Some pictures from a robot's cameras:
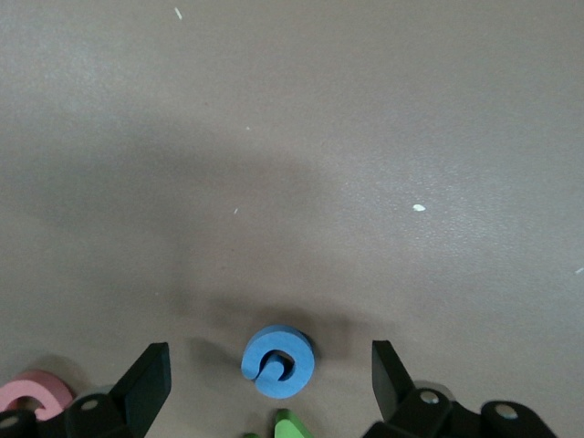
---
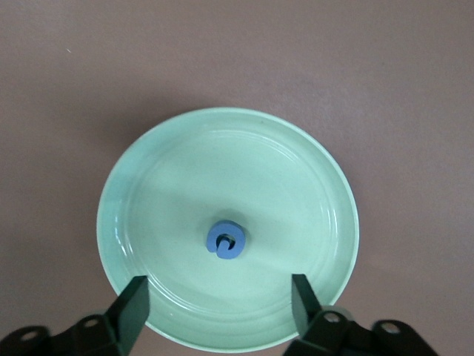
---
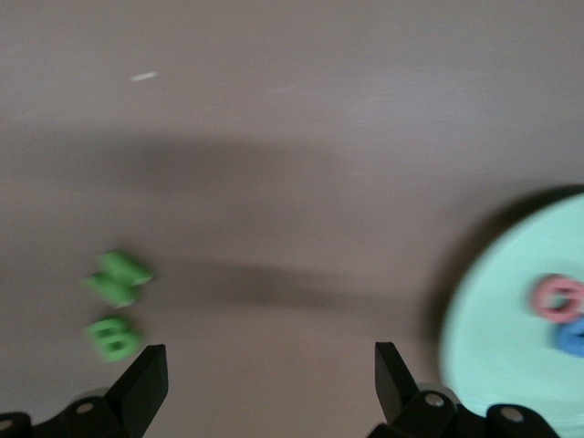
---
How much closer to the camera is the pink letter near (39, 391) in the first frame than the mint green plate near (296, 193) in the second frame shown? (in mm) 74
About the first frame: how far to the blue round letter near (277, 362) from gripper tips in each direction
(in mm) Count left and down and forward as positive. (-3, +2, -8)
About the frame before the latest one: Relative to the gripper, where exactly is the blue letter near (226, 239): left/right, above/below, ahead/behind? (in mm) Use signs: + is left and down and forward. (-1, -3, +67)
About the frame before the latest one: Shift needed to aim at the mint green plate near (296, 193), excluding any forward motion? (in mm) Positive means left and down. (-58, -41)
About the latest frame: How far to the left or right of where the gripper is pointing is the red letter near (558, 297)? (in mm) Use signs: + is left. -190
